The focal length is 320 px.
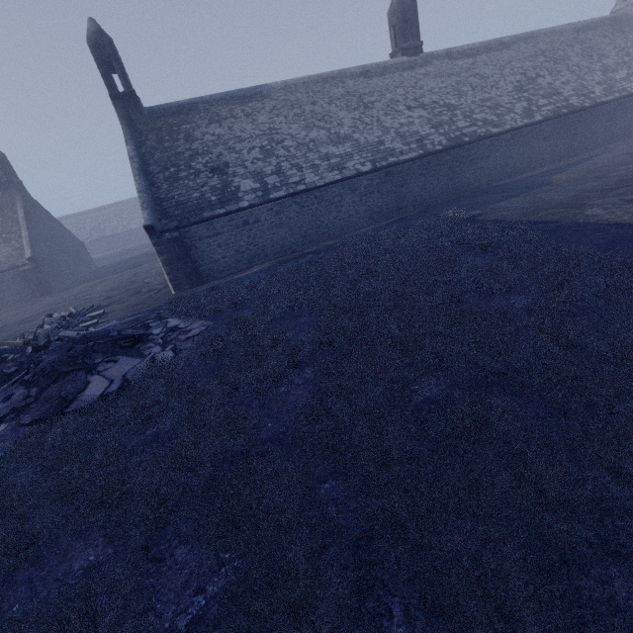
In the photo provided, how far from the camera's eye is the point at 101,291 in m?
21.6

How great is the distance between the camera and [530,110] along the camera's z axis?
20.1 meters

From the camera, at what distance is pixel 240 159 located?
16578mm

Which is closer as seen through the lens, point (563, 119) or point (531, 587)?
point (531, 587)

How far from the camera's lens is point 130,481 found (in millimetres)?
4453

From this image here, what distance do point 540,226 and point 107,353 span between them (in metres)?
13.8

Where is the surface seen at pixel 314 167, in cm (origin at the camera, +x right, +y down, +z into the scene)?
(-13, -783, 1666)

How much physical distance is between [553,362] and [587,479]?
1867 mm

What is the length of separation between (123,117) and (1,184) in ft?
67.8

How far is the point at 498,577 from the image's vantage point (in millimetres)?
2283

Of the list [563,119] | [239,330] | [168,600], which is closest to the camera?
[168,600]

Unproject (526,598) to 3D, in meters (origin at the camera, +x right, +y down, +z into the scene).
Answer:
(1.55, 2.09, 2.34)

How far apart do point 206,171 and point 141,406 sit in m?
13.6

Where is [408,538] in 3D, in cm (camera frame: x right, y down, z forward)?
(87, 209, 298)

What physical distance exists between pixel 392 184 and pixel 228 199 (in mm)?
8970

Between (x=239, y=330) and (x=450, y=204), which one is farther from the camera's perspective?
(x=450, y=204)

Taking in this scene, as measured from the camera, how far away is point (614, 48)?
2436 centimetres

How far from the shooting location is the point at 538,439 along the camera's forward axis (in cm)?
343

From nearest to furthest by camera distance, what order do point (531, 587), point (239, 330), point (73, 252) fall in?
point (531, 587) < point (239, 330) < point (73, 252)

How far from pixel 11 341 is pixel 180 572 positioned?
46.2ft

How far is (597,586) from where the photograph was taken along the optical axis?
222 centimetres

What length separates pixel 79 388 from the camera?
24.0ft

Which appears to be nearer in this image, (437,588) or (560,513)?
(437,588)
